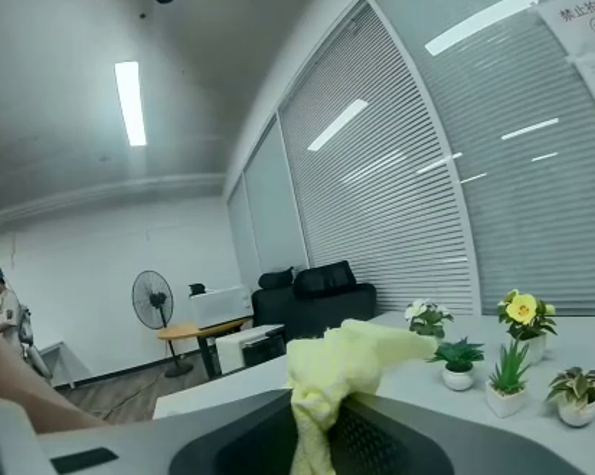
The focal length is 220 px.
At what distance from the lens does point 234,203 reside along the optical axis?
3307 mm

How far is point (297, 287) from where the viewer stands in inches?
47.22

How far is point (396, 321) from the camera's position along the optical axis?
0.781 m

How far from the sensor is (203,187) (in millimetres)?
3654

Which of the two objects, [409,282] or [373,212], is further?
[373,212]

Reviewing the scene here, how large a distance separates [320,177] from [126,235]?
3.146 meters

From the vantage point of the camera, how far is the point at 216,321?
1.528 m

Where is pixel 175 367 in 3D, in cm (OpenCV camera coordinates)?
(-167.8, 165.4, 236.8)

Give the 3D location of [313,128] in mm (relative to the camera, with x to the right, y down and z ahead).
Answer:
(99, -749, 1461)

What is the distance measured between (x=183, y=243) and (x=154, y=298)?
1000 mm

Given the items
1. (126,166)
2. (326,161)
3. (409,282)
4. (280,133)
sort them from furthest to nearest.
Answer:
(126,166)
(280,133)
(326,161)
(409,282)

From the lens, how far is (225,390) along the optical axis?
491mm

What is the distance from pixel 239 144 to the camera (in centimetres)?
278.0

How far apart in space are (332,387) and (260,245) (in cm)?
245.1

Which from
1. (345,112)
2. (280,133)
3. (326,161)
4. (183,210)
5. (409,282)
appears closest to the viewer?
(409,282)

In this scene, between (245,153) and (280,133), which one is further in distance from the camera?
(245,153)

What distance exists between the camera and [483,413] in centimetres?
19.8

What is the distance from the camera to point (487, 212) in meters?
0.606

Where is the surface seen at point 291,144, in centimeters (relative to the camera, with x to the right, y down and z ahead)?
(-5.1, -74.3, 172.5)

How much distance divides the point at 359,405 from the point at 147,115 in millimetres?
3239

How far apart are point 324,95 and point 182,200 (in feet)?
9.696

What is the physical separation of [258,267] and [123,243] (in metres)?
2.205
